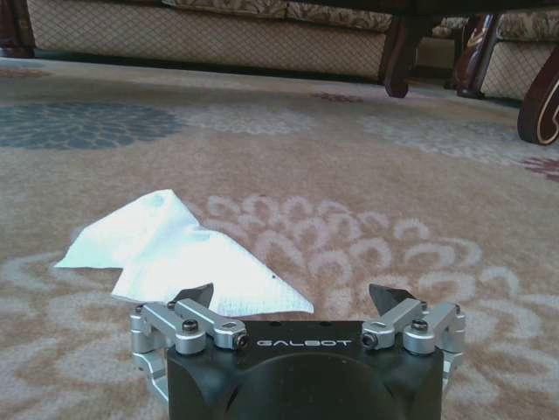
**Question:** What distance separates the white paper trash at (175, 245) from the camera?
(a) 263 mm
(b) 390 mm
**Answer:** a

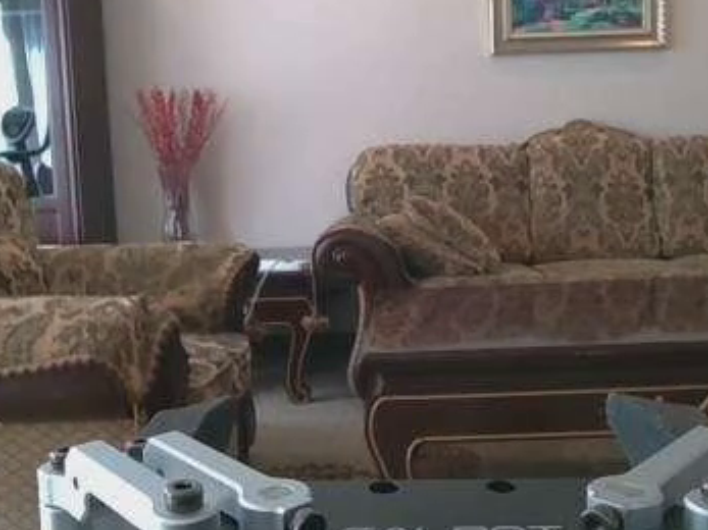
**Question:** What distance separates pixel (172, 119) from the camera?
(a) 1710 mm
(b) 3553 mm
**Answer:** b

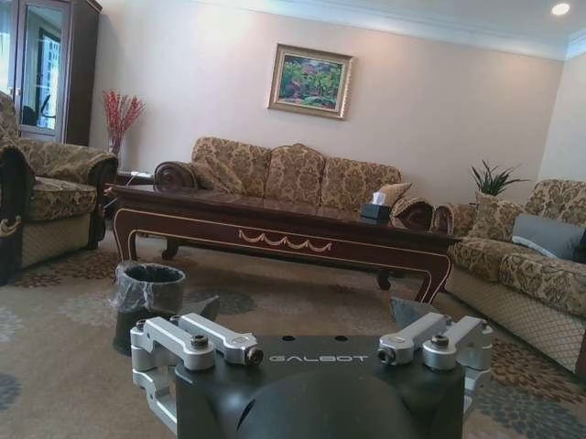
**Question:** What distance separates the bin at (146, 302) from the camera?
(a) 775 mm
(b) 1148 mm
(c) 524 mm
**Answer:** b

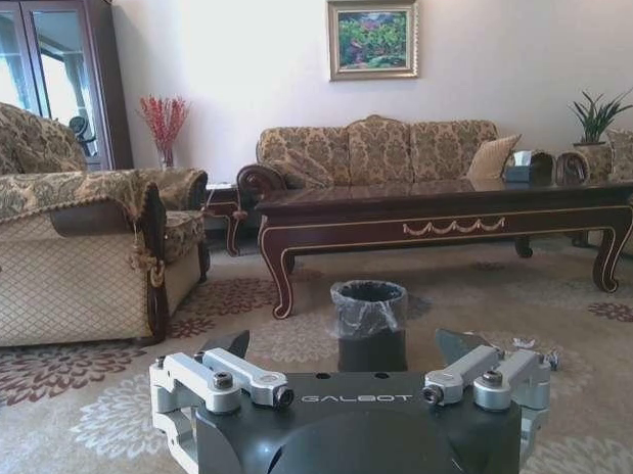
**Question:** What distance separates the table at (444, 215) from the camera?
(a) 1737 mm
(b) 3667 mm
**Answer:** a

